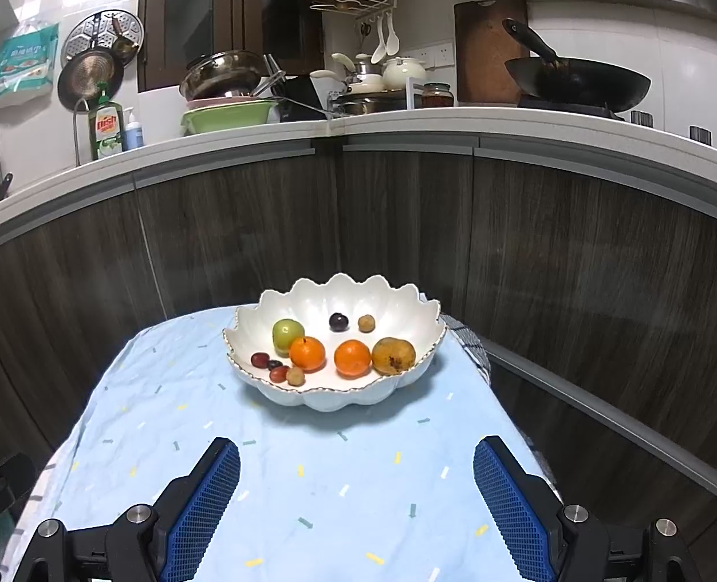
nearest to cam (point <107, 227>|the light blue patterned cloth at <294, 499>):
The light blue patterned cloth at <294, 499>.
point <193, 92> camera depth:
85.5 cm.
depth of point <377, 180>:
70.0 cm.
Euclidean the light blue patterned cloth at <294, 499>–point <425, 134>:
57.5 cm.
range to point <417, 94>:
101.2 cm.
